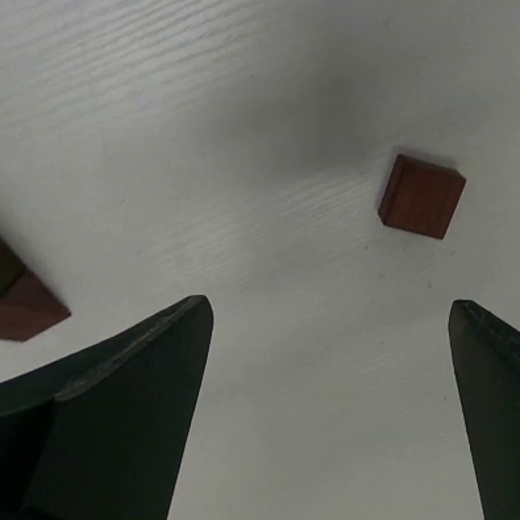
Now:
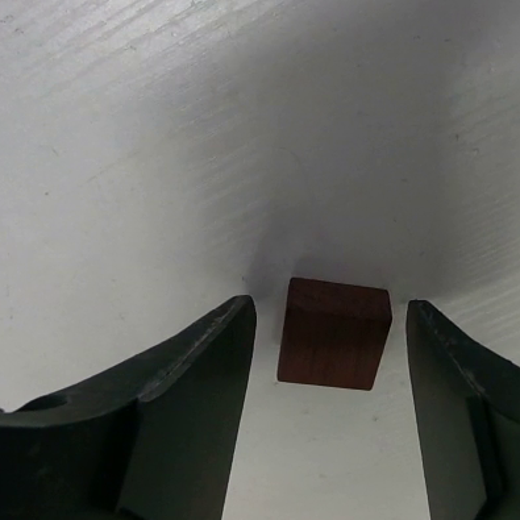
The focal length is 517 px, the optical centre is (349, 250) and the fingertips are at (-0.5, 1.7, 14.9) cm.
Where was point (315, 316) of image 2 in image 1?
[416, 171]
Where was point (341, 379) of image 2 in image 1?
[425, 226]
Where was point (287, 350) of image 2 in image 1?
[396, 198]
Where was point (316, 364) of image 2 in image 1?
[413, 210]
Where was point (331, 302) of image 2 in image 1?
[424, 166]
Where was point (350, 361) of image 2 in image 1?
[434, 213]
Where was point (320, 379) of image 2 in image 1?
[412, 224]
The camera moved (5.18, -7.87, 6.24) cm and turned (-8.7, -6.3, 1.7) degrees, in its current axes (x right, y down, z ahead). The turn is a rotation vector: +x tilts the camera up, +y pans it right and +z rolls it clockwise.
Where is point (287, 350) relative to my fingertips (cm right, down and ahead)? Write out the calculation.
Same point in image 1: (396, 198)
Lens distortion: small
Without the rotation = (396, 198) rotated by (8.7, 6.3, -1.7) degrees = (454, 113)
Shift in y = 113 - 350 = -237 px
Pixels from centre = 113 - 250 = -137 px
Depth = (focal length × move down - pixels from centre × move ahead) / shift = (517 × (-7.87) - (-137) × 6.24) / (-237) = (-4068.79 - (-854.88)) / (-237) = -3213.91 / (-237) = 13.6 cm
Right of the camera = (x - centre x) × depth / focal length = (287 - 349) × 13.6 / 517 = -1.6 cm
Down from the camera = (y - centre y) × depth / focal length = (350 - 250) × 13.6 / 517 = 2.6 cm
Offset = (right, down, depth) - fingertips = (-1.6, 2.6, 13.6) - (-0.5, 1.7, 14.9) = (-1.1, 0.9, -1.3) cm
Between the fingers? yes
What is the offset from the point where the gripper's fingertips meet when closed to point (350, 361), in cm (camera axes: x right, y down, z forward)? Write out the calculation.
Same point in image 1: (434, 213)
Lens distortion: small
Without the rotation = (434, 213) rotated by (8.7, 6.3, -1.7) degrees = (494, 127)
Shift in y = 127 - 361 = -234 px
Pixels from centre = 127 - 250 = -123 px
Depth = (focal length × move down - pixels from centre × move ahead) / shift = (517 × (-7.87) - (-123) × 6.24) / (-234) = (-4068.79 - (-767.52)) / (-234) = -3301.27 / (-234) = 14.1 cm
Right of the camera = (x - centre x) × depth / focal length = (350 - 349) × 14.1 / 517 = 0.0 cm
Down from the camera = (y - centre y) × depth / focal length = (361 - 250) × 14.1 / 517 = 3.0 cm
Offset = (right, down, depth) - fingertips = (0.0, 3.0, 14.1) - (-0.5, 1.7, 14.9) = (0.5, 1.3, -0.8) cm
Between the fingers? yes
